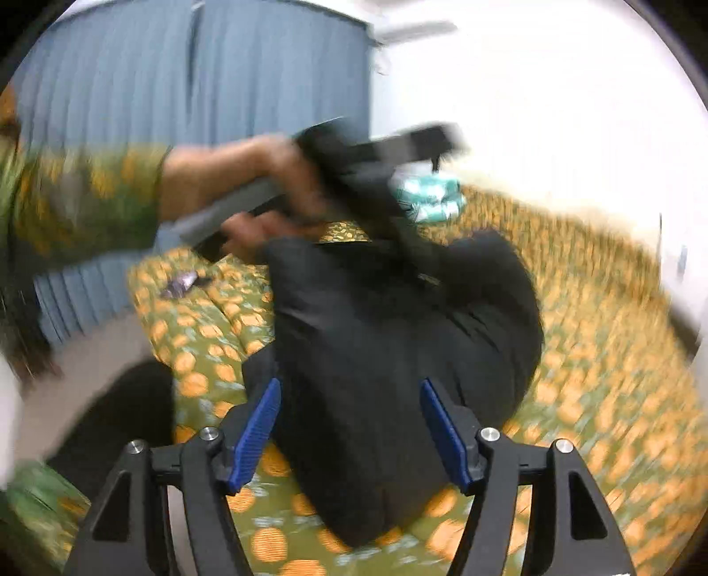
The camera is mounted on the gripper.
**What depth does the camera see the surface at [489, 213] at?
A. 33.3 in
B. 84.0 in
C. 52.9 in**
C.

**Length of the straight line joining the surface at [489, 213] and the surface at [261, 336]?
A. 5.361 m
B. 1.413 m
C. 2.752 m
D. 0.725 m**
B.

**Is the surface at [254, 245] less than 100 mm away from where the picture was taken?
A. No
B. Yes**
A.

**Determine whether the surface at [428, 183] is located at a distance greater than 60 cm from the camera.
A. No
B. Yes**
B.

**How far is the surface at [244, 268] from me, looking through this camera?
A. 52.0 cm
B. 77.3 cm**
B.

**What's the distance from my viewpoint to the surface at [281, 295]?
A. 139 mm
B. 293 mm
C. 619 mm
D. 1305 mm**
A.

